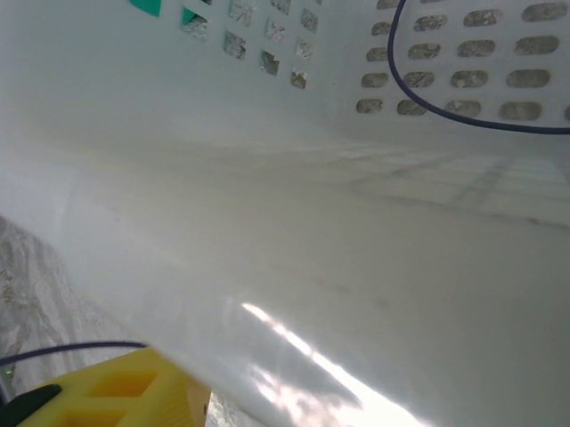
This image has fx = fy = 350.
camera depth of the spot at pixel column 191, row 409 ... 7.5cm
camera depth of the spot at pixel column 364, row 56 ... 13.0cm
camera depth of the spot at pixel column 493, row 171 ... 10.6cm
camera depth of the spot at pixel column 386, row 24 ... 12.5cm
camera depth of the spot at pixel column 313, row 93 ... 13.4cm
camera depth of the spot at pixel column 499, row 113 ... 10.4cm
